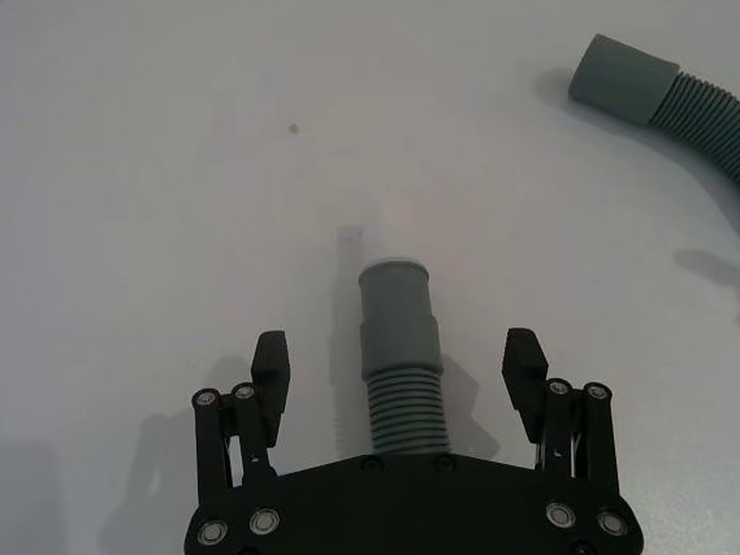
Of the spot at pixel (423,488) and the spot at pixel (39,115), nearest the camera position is the spot at pixel (423,488).
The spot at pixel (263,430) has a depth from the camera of 139 mm.
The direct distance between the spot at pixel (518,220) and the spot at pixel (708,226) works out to 86 mm.
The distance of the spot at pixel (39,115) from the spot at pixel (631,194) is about 287 mm.
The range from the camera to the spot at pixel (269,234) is 225 mm.
